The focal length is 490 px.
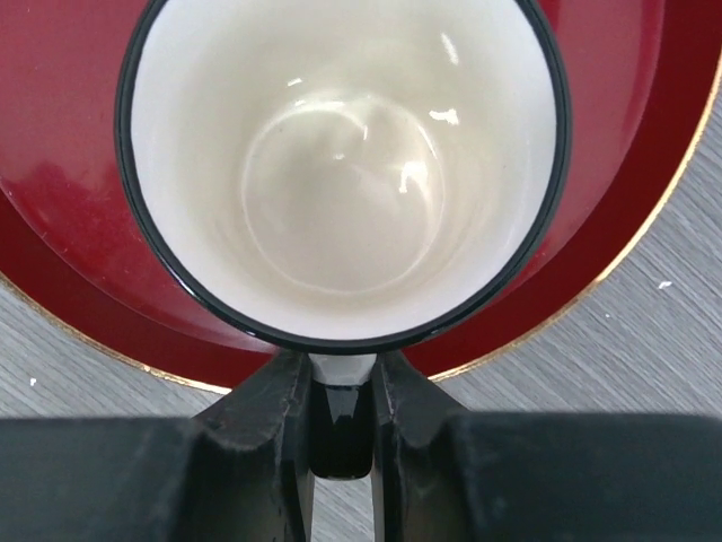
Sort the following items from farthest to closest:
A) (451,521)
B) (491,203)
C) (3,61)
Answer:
(3,61), (491,203), (451,521)

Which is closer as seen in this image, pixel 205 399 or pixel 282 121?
pixel 282 121

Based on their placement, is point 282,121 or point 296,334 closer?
point 296,334

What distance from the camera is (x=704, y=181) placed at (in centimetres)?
20.9

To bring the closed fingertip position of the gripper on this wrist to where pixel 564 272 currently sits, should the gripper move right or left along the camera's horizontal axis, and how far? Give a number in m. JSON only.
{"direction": "right", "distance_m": 0.085}

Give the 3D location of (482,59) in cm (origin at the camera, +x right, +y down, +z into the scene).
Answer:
(2.6, -4.6, 10.6)

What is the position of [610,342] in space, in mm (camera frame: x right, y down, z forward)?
(108, 31, 212)

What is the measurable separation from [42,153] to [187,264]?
0.135 metres

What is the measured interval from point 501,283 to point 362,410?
4.3 cm

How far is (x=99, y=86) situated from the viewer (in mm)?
185

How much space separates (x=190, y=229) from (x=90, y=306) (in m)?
0.104

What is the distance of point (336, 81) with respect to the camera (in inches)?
4.96

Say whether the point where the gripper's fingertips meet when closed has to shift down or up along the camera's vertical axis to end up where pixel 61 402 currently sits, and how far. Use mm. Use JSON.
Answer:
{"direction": "down", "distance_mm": 34}

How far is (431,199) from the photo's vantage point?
0.423 feet

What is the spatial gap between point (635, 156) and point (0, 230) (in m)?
0.243

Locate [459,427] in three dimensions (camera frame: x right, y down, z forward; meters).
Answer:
(0.007, 0.011, 0.036)

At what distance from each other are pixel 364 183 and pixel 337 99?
0.023 metres

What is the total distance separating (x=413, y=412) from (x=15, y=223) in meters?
0.176

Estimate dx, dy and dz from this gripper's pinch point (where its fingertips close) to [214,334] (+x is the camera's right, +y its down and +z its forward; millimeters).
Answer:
(-53, 6, 46)

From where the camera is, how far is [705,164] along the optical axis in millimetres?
208

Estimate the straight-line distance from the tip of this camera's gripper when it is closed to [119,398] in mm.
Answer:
111

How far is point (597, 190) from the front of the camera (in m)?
0.201

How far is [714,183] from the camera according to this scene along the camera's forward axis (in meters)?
0.209

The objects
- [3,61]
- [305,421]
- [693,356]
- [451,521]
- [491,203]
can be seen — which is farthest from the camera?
[693,356]

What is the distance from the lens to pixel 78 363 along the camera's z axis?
0.641ft

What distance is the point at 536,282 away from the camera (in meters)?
0.197
